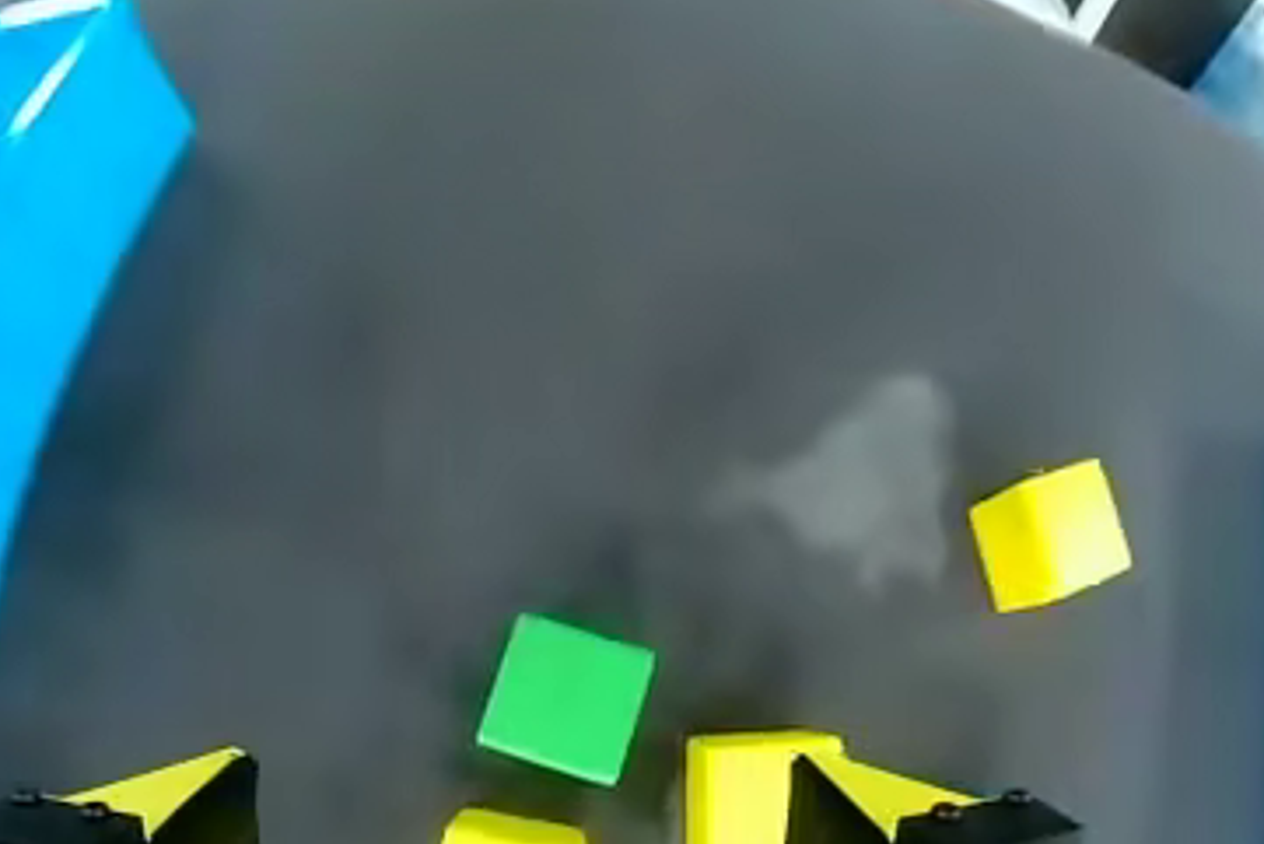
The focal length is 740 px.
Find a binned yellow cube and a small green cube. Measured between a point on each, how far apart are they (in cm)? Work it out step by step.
Binned yellow cube: pixel (740, 772), depth ≈ 13.7 cm
Small green cube: pixel (568, 695), depth ≈ 14.2 cm
Offset in the image plane ≈ 3.7 cm
Depth offset = 14.2 - 13.7 = 0.5 cm
Straight-line distance = √(offset in the image plane² + depth offset²) = √(3.7² + 0.5²) = 3.7 cm
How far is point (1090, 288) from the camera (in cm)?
18.7
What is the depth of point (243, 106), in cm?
22.4
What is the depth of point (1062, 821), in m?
0.067
